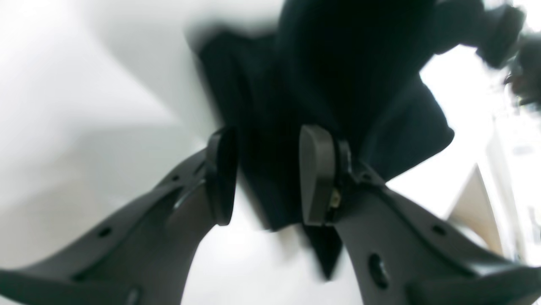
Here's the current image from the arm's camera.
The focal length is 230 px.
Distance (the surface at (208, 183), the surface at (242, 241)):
11.1 cm
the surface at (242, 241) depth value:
18.2 cm
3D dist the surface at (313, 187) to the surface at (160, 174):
11.3 cm
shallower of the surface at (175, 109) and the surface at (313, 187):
the surface at (313, 187)
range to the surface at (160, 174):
15.5 cm
